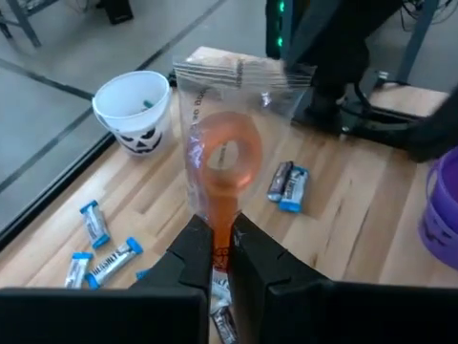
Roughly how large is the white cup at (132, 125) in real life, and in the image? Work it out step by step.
Physical size ≈ 16.7 cm
Opposite edges: (131, 73), (133, 154)
Size in the image = √((133 - 131)² + (154 - 73)²) = 81 px
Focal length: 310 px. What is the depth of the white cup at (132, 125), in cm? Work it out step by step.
Distance = focal length × physical size / size in the image = 310 × 16.7 / 81 = 63.9 cm
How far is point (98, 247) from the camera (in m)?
0.514
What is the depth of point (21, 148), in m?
2.138
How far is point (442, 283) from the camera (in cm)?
39.3
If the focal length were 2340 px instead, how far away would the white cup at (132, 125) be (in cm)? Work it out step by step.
Distance = focal length × physical size / size in the image = 2340 × 16.7 / 81 = 482.4 cm
